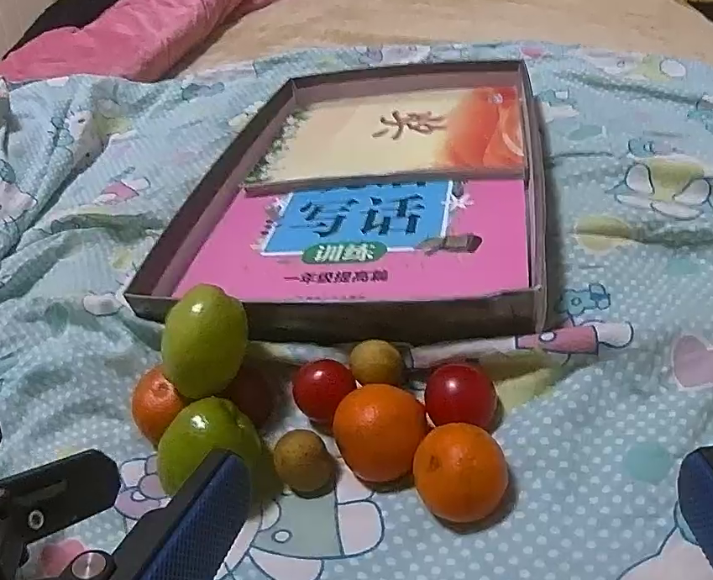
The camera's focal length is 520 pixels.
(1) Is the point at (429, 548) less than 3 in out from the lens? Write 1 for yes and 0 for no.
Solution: 0
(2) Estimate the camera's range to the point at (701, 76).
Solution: 15.8 in
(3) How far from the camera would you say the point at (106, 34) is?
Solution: 26.0 in
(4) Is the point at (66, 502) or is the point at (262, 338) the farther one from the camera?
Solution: The point at (262, 338)
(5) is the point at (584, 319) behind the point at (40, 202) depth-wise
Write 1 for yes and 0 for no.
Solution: 0
